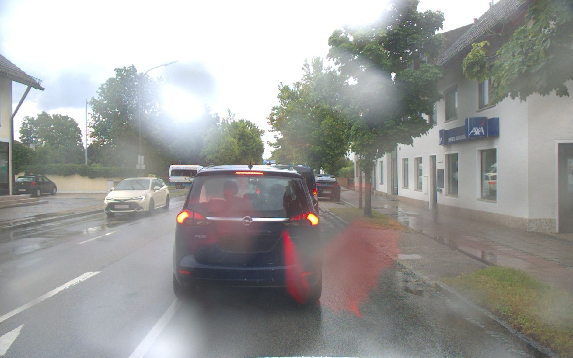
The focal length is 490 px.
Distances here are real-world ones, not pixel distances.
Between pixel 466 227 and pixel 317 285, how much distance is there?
411 inches

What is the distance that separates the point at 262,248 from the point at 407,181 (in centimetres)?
2429

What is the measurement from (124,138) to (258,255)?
40.3 meters

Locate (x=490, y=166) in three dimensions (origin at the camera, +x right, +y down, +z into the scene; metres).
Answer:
(7.03, -0.40, 16.83)

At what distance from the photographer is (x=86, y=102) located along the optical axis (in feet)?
129

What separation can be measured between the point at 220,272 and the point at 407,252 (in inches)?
228

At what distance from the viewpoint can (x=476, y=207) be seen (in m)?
17.1

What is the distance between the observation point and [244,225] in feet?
17.5

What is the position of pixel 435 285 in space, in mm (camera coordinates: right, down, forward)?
(2108, 1430, 6943)

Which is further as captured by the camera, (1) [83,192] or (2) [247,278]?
(1) [83,192]

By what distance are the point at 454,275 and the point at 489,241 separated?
4.41m

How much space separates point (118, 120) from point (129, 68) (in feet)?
15.3

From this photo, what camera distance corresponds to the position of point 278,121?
41735mm

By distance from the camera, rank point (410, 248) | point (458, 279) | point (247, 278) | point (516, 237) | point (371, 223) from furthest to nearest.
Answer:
1. point (371, 223)
2. point (516, 237)
3. point (410, 248)
4. point (458, 279)
5. point (247, 278)

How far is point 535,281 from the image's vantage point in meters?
6.71

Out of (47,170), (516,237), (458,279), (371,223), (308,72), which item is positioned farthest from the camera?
(308,72)

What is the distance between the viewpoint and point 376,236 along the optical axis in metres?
12.6

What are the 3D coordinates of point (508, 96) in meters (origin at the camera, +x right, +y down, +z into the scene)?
(2.49, -0.87, 5.47)

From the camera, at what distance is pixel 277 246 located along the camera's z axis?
17.6 ft

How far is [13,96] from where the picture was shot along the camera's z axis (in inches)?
1036

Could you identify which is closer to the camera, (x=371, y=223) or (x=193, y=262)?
(x=193, y=262)

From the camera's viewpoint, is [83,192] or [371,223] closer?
[371,223]

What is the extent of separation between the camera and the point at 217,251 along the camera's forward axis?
529 cm
